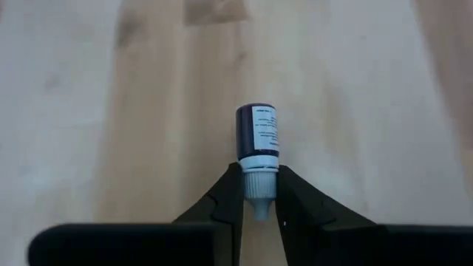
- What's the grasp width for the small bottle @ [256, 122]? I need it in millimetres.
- 16 mm.
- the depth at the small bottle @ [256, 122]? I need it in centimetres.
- 10.0 cm.
